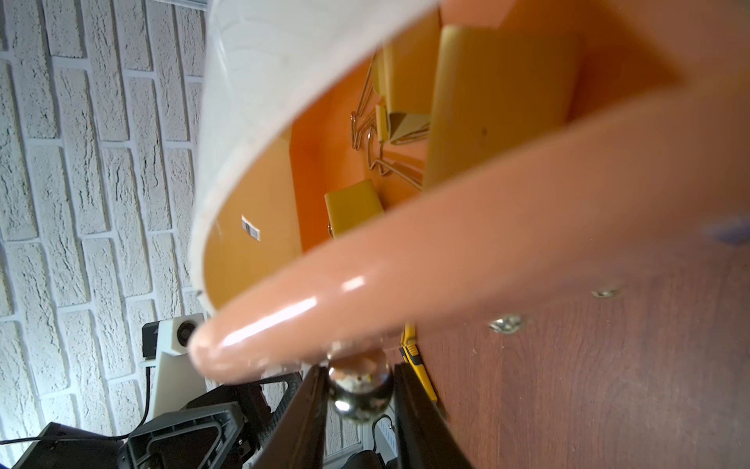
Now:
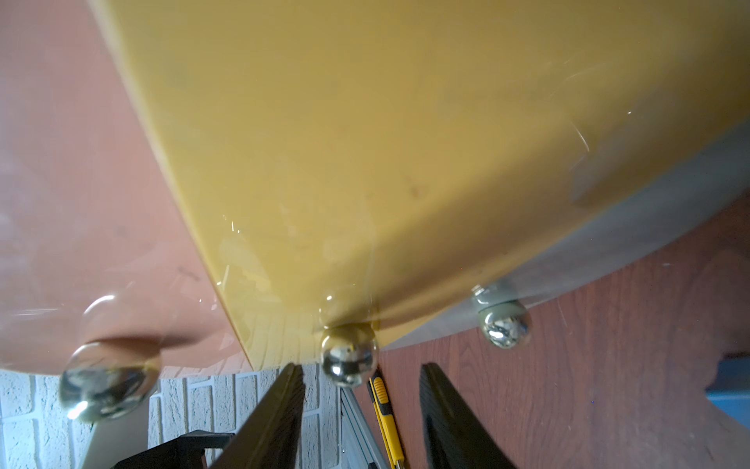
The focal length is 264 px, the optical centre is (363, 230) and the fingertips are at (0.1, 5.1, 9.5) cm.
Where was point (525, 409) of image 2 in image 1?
[574, 344]
